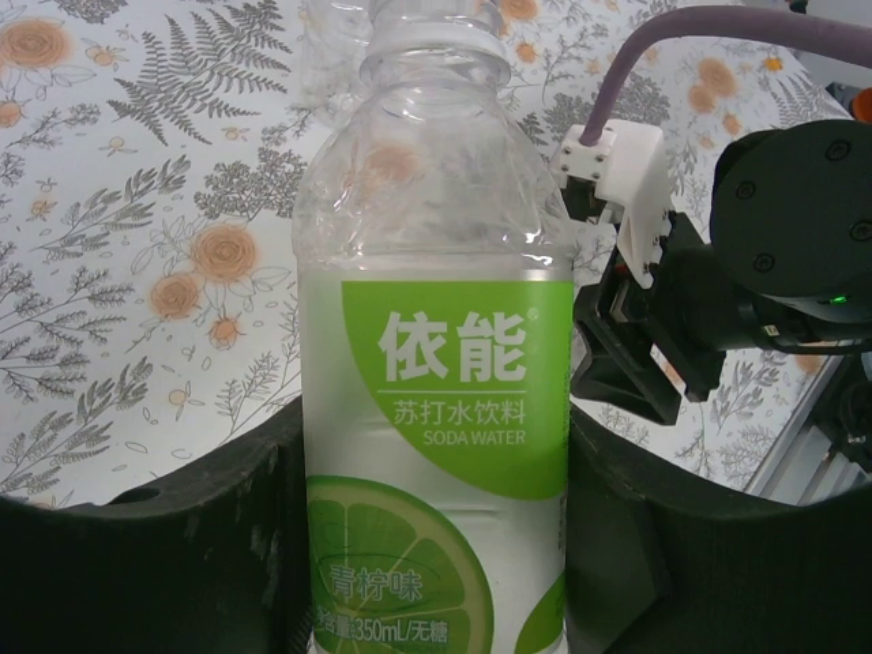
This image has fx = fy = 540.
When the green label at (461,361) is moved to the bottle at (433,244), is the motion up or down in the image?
up
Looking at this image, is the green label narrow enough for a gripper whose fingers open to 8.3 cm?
yes
